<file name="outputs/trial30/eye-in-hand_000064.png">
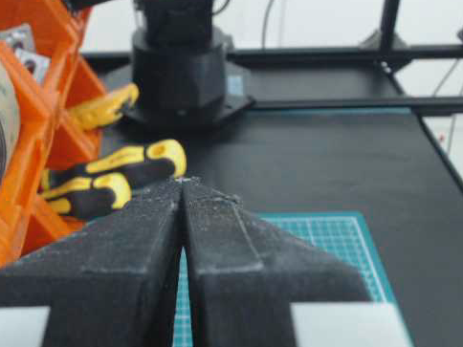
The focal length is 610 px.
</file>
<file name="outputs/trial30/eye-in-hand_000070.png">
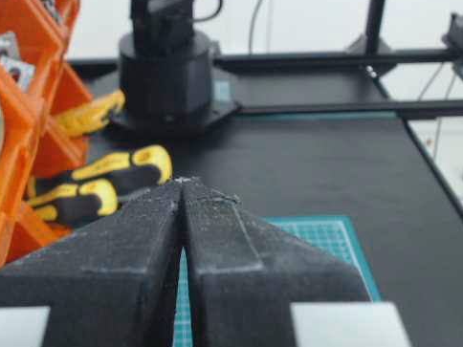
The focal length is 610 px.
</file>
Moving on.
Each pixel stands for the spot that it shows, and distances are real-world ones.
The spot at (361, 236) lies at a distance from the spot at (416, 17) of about 123.2 centimetres.
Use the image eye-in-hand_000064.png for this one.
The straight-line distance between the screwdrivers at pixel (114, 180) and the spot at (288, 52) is 57.7 centimetres.
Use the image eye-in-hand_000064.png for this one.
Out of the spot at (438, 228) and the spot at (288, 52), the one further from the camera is the spot at (288, 52).
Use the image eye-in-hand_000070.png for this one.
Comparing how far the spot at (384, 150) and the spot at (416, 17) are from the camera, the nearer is the spot at (384, 150).
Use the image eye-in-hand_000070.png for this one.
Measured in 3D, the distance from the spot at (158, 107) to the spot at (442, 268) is 36.0 centimetres.
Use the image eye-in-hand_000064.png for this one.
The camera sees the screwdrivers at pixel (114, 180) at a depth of 36.4 centimetres.
